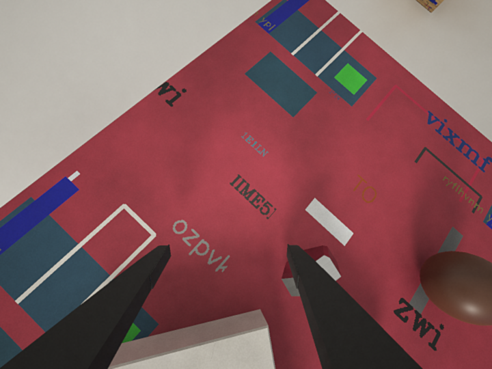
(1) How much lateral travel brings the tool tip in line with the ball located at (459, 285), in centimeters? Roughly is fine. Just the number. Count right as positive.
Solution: 13
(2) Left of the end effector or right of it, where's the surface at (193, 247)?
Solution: left
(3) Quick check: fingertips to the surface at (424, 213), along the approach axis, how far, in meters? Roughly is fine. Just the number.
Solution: 0.05
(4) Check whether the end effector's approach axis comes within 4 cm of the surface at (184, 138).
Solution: no
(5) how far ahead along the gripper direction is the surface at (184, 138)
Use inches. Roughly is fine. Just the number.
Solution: 2
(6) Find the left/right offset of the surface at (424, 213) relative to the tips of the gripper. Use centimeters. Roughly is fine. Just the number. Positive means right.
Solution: 15
